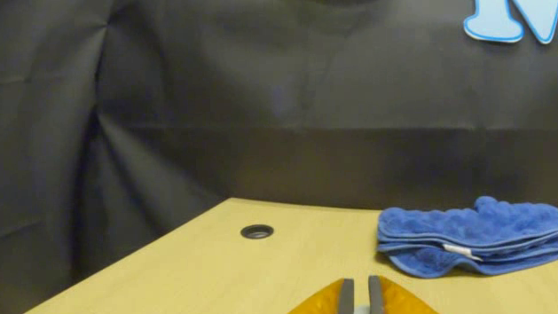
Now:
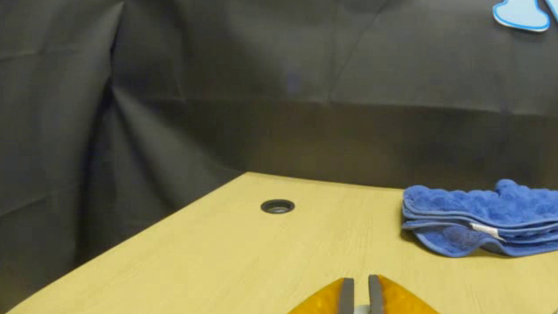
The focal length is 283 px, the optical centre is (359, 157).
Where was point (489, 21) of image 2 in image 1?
[460, 35]
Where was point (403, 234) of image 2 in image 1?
[377, 257]
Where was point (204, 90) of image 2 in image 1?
[184, 117]
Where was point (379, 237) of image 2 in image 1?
[354, 259]
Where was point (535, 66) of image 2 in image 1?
[510, 78]
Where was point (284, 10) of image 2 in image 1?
[256, 36]
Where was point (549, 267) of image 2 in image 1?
[529, 284]
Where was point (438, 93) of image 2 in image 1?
[411, 113]
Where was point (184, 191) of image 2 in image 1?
[170, 216]
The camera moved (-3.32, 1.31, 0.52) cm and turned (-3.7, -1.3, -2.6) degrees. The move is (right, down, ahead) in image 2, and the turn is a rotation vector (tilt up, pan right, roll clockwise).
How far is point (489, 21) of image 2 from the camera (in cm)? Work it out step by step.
Same point in image 1: (460, 35)
Lens distortion: too large to triangulate
Estimated depth ≈ 44.7 cm
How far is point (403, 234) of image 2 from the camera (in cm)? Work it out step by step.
Same point in image 1: (377, 257)
Lens distortion: too large to triangulate
Estimated depth ≈ 39.8 cm
